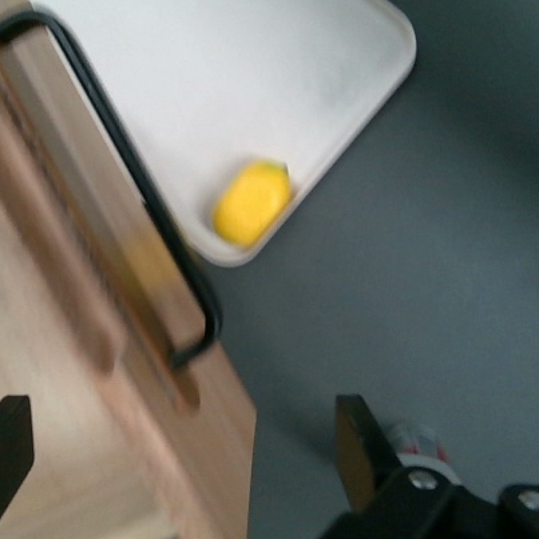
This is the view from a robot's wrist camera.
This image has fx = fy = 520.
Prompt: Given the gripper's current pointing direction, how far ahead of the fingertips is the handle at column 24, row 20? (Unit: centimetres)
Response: 6.0 centimeters.

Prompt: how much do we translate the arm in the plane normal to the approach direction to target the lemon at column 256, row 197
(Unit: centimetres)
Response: 4.5 centimeters to the right; 4.3 centimeters up.

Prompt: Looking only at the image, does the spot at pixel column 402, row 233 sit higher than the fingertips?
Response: Yes.

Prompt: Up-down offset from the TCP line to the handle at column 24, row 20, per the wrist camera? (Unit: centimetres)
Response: 12.7 centimeters up.

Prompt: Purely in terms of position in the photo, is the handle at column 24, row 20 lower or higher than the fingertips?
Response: Higher.

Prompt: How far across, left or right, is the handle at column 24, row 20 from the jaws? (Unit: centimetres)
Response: 6.3 centimeters to the left.

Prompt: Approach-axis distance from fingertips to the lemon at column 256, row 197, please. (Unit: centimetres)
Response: 28.0 centimeters.

